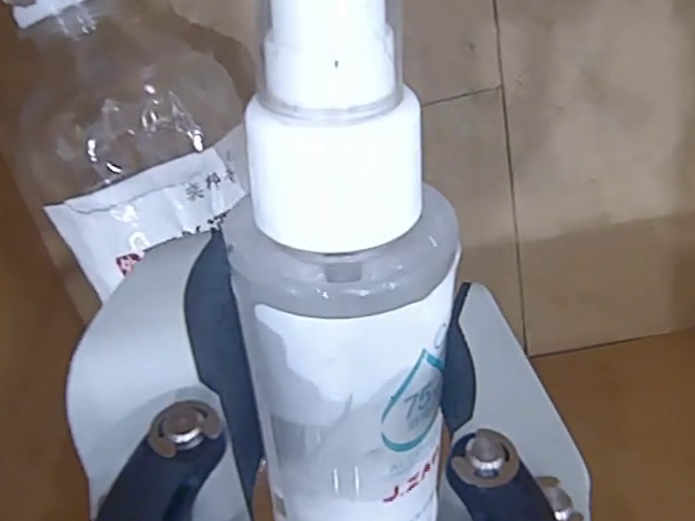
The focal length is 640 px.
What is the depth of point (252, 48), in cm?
21.0
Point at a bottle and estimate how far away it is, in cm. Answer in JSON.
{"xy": [343, 252], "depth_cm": 9.9}
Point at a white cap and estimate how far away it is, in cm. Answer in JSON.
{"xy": [331, 119], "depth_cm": 8.9}
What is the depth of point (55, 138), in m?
0.174
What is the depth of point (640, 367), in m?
0.246
